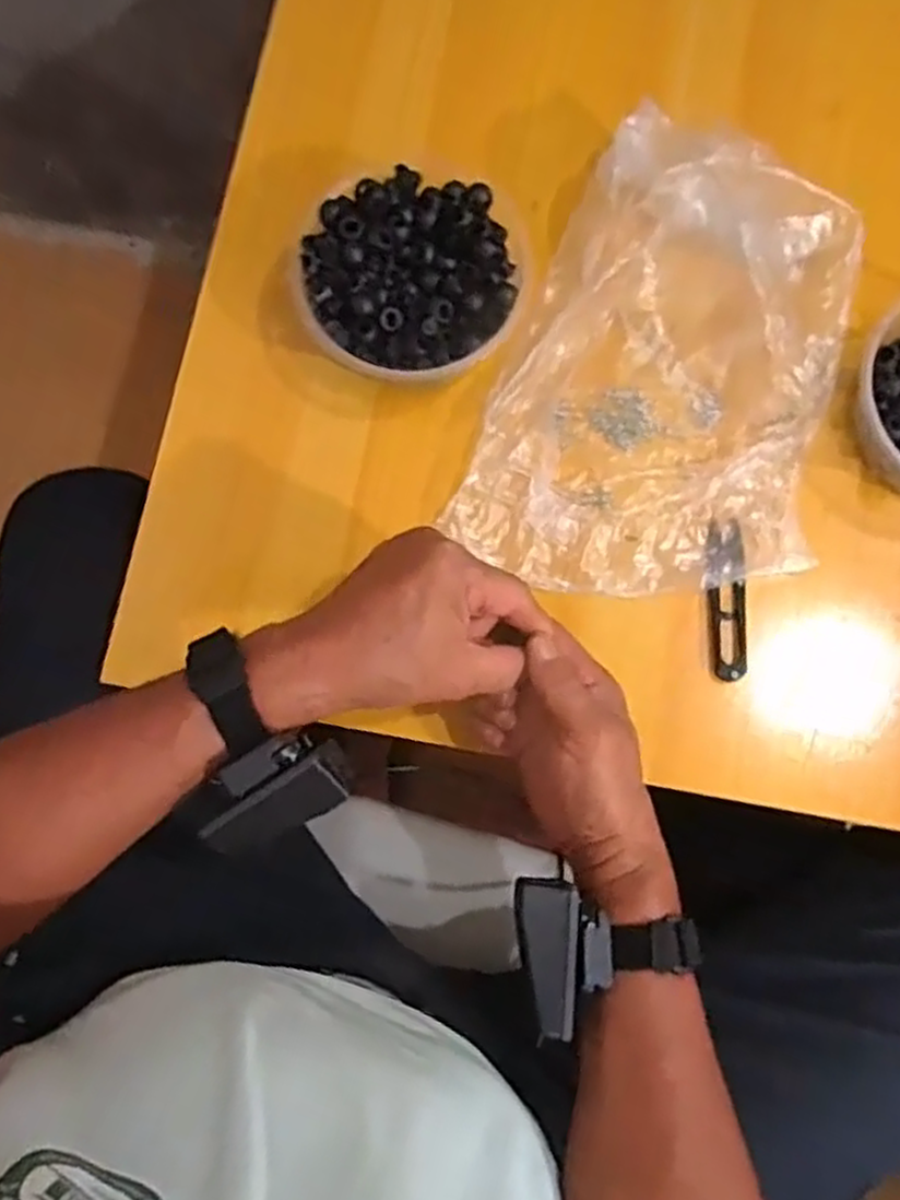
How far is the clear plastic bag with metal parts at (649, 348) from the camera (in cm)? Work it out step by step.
Edge pixels: (744, 139), (551, 591)
True size ≈ 29.9 cm
Apparent size = √((744 − 551)² + (591 − 139)²) = 491 px
Focal length ≈ 820 px
Depth = focal length × true size ÷ apparent size = 820 × 29.9 ÷ 491 = 49.9 cm
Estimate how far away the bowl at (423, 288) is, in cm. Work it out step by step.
Edge pixels: (289, 274), (529, 274)
True size ≈ 15.2 cm
Apparent size = 529 − 289 = 240 px
Depth = focal length × true size ÷ apparent size = 820 × 15.2 ÷ 240 = 51.9 cm
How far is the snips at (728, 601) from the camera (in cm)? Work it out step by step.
Edge pixels: (725, 522), (730, 683)
True size ≈ 9.9 cm
Apparent size = √((730 − 725)² + (683 − 522)²) = 161 px
Depth = focal length × true size ÷ apparent size = 820 × 9.9 ÷ 161 = 50.4 cm
